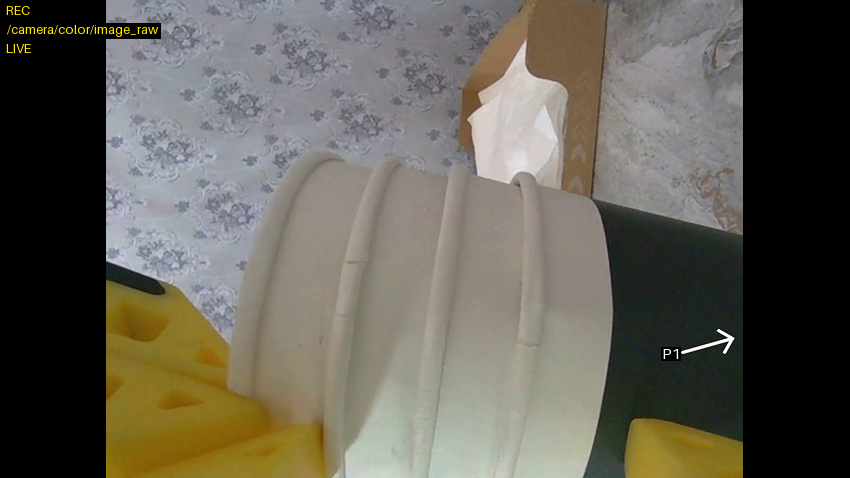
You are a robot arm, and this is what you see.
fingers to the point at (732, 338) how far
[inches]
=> 2.1 inches
